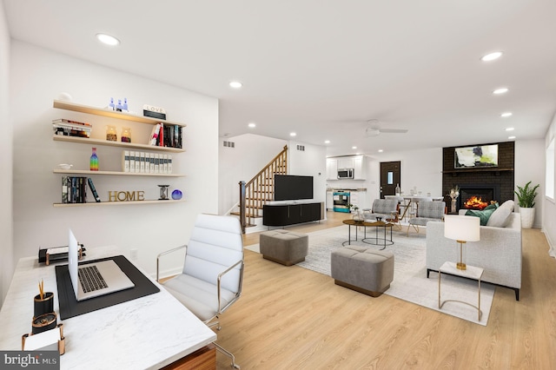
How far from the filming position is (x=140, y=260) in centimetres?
311

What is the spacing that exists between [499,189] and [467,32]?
26.5 ft

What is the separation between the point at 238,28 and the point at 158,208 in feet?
7.58

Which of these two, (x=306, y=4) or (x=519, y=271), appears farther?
(x=519, y=271)

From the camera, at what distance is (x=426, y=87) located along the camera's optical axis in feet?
11.1

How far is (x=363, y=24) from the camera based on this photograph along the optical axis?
6.77 feet

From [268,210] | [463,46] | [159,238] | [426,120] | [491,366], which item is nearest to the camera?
[491,366]

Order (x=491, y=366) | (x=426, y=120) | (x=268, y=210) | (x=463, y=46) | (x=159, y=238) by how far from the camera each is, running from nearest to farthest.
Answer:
(x=491, y=366) → (x=463, y=46) → (x=159, y=238) → (x=426, y=120) → (x=268, y=210)

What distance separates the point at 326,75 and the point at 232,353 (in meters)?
2.97

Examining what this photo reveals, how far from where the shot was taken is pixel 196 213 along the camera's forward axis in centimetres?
362

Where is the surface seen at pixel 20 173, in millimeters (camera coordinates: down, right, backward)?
(-110, -2408, -2381)

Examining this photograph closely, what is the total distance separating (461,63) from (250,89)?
2.47 m

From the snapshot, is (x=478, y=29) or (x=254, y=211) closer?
(x=478, y=29)

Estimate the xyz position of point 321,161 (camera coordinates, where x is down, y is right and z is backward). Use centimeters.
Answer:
(-79, 150, -873)

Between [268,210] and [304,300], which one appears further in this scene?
[268,210]

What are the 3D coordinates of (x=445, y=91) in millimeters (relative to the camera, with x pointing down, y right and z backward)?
(-1296, 2320, -3533)

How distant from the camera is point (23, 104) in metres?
2.37

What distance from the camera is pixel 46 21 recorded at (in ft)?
6.79

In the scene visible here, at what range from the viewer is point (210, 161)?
3734 mm

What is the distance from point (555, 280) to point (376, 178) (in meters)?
7.57

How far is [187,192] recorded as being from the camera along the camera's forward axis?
138 inches

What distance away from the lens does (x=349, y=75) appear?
3061 millimetres

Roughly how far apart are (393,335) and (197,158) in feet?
9.97
